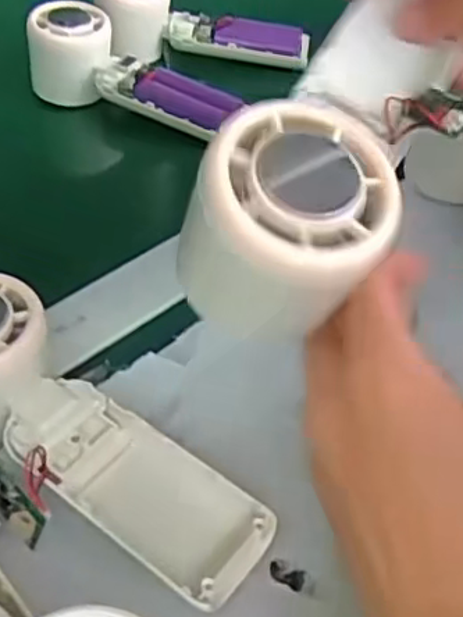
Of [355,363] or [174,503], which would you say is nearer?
[355,363]

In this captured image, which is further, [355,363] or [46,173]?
[46,173]

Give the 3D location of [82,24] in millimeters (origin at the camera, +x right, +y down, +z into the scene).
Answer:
(-102, -194, 525)

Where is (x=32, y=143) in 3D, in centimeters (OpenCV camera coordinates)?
(-14.5, -12.0, 56.6)

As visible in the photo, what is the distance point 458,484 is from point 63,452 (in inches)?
6.09

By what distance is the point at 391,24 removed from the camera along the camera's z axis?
0.303 m

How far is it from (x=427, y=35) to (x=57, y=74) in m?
0.304

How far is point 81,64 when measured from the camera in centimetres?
52.2

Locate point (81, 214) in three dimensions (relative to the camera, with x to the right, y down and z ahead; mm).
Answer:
(-113, -71, 587)

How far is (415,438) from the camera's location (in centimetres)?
23.1

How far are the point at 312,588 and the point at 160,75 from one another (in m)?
0.352

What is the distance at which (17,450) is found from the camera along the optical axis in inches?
11.89

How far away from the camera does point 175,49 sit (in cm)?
58.7

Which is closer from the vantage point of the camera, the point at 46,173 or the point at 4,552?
the point at 4,552

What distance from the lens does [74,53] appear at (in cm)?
51.7

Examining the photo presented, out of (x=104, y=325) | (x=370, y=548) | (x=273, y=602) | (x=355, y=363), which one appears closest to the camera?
(x=370, y=548)

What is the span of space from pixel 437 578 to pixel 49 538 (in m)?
0.144

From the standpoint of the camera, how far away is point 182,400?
34.3cm

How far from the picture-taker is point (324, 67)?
10.83 inches

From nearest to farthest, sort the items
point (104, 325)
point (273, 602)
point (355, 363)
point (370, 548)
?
1. point (370, 548)
2. point (355, 363)
3. point (273, 602)
4. point (104, 325)

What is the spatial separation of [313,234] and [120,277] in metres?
0.214

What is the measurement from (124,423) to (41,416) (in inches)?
1.30

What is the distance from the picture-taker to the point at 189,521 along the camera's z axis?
29.9cm
